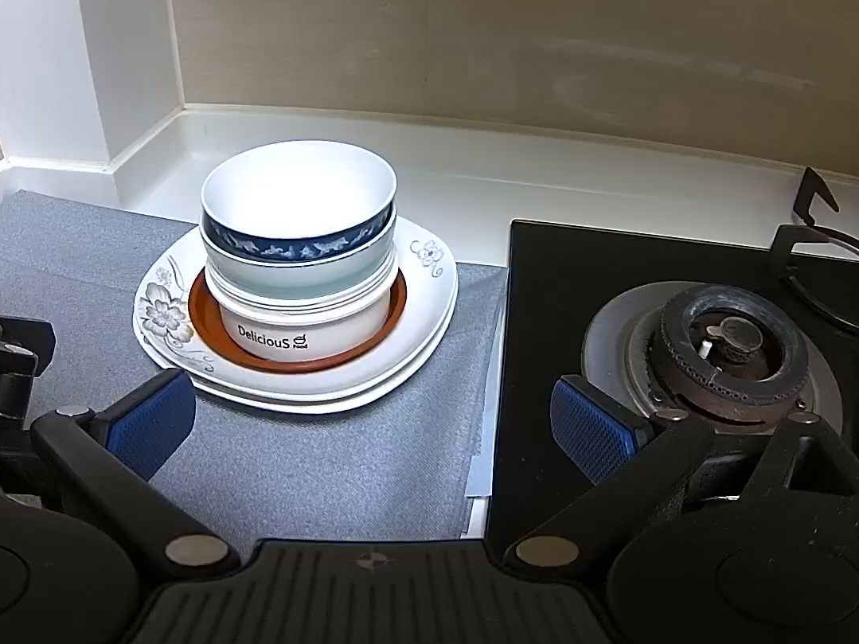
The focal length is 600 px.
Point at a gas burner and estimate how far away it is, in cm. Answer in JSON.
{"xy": [712, 350], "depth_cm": 33.6}
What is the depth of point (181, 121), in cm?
62.2
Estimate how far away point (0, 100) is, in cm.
49.9
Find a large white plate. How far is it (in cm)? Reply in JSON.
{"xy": [164, 329], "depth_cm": 36.8}
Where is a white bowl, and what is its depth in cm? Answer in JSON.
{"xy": [332, 332], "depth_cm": 34.5}
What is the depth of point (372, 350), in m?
0.362
